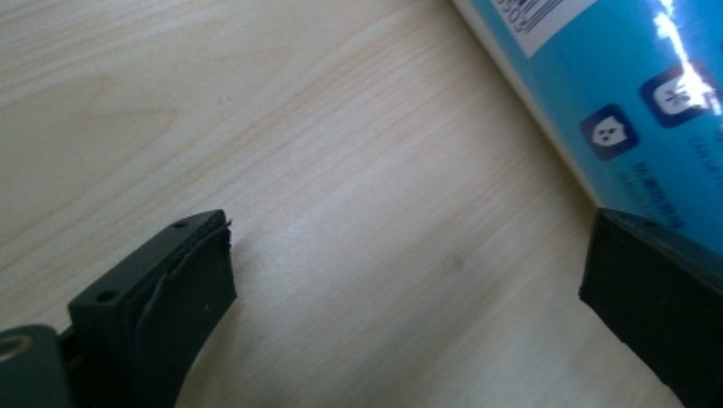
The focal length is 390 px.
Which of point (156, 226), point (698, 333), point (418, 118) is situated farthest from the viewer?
point (418, 118)

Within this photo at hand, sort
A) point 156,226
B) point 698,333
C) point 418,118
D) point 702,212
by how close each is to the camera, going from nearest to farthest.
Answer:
point 698,333, point 702,212, point 156,226, point 418,118

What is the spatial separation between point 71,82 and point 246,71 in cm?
4.8

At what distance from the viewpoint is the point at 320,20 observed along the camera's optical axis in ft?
0.454

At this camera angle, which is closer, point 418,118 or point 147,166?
point 147,166

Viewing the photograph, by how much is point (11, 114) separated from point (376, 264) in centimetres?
10.7

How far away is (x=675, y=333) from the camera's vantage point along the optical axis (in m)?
0.065

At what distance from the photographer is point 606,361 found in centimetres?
11.3

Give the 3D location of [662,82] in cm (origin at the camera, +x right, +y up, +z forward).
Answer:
(7.0, 2.9, 8.9)

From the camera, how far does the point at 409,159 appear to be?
4.94 inches

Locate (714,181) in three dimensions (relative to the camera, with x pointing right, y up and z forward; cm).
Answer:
(8.1, 0.5, 8.7)

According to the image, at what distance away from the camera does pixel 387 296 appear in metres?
0.109

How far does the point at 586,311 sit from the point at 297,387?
8.7 cm

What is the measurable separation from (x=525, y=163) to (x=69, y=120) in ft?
0.454

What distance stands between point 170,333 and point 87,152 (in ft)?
0.224

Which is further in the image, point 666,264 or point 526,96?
point 526,96

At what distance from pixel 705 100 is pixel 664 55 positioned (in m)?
0.014

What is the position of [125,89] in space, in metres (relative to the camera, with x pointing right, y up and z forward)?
(-0.068, 0.033, 0.114)

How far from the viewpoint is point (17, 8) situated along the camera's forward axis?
116 mm

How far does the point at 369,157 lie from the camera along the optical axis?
0.404ft

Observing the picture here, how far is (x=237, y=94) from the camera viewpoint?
0.121 meters

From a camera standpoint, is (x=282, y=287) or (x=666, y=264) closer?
(x=666, y=264)

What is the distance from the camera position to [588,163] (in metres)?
0.105
